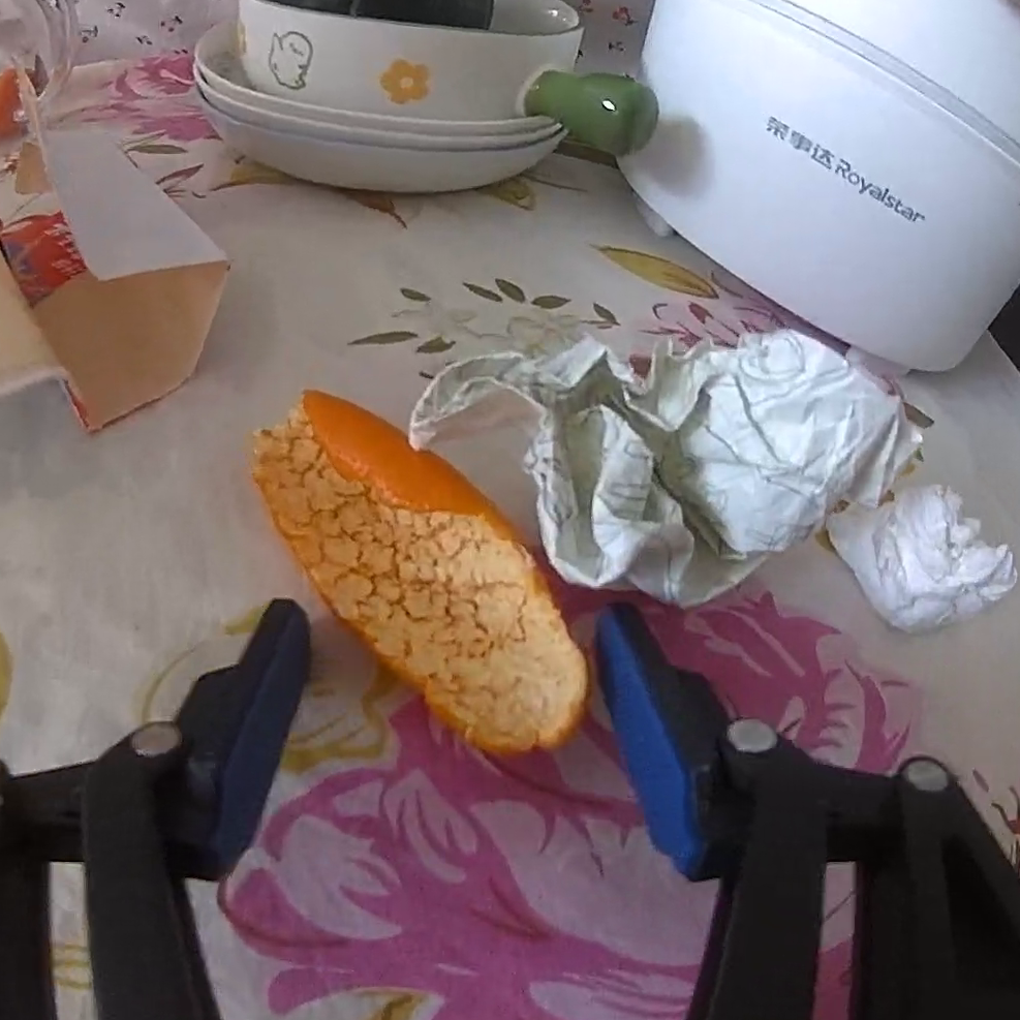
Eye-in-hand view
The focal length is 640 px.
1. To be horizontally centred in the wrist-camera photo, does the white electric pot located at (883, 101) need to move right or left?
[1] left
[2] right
1
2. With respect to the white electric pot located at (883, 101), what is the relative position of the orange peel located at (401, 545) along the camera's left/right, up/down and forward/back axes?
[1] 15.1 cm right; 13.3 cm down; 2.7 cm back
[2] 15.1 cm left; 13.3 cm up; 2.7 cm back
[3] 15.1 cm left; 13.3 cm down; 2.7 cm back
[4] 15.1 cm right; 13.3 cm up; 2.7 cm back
3
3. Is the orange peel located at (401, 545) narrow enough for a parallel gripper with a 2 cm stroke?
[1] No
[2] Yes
1
